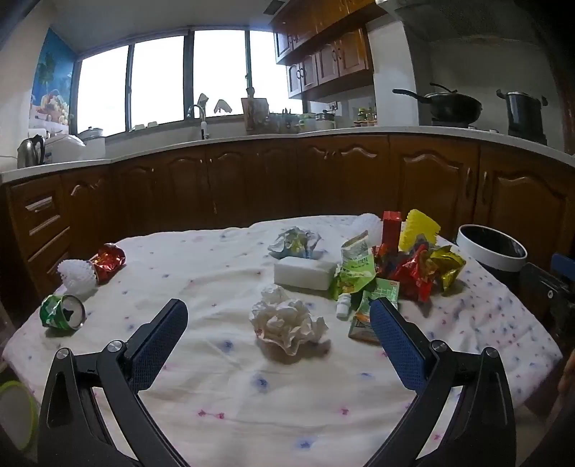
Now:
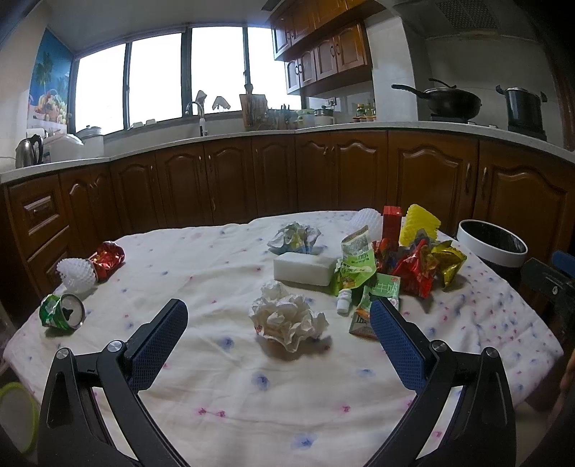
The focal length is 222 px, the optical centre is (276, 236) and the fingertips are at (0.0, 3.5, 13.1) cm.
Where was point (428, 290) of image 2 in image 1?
[427, 294]
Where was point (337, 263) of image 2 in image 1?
[337, 268]
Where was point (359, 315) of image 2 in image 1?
[358, 319]
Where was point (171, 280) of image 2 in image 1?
[172, 282]
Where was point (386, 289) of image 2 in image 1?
[385, 294]
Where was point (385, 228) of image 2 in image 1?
[385, 233]
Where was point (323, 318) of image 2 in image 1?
[322, 322]
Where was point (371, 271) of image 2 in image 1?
[370, 276]
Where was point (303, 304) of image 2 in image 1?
[302, 308]
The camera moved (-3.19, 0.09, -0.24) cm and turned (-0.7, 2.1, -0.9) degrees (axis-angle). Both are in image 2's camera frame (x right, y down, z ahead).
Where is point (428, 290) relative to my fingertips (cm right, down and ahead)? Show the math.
In image 1: (427, 294)
Lens distortion: too large to triangulate
Depth ≈ 22.0 cm
Right of the camera ≈ 18.5 cm
Down from the camera ≈ 6.5 cm
From the fingertips = (right, down, depth) − fingertips = (18.5, 6.5, 22.0) − (0.0, 3.5, 13.1) = (18.5, 3.0, 8.9) cm
If I closed now, would that point be between the fingertips? no
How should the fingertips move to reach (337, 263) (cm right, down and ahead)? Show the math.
In image 1: (337, 268)
Lens distortion: small
Without the rotation = (337, 268) rotated by (0.7, -2.1, 0.9) degrees = (328, 266)
Parallax in x = 328 − 337 = -9 px, too small to triangulate
Depth ≈ 29.8 cm
Right of the camera ≈ 8.5 cm
Down from the camera ≈ 3.7 cm
From the fingertips = (right, down, depth) − fingertips = (8.5, 3.7, 29.8) − (0.0, 3.5, 13.1) = (8.5, 0.2, 16.7) cm
If I closed now, would that point be between the fingertips? no
